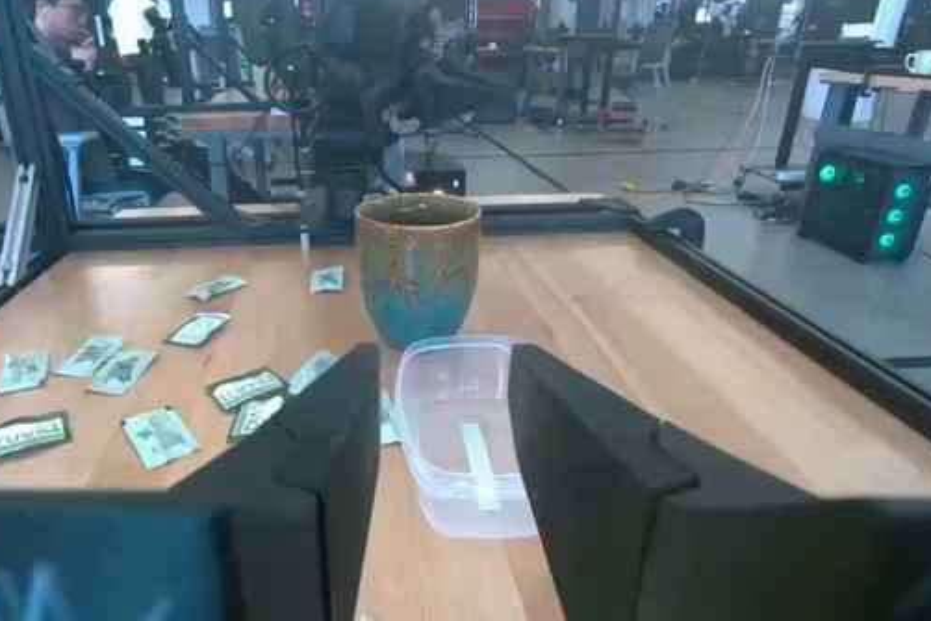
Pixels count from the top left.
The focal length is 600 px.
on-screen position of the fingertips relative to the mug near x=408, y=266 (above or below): below
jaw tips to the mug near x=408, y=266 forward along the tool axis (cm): 32.1
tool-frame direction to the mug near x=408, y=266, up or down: down
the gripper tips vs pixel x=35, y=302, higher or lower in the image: lower
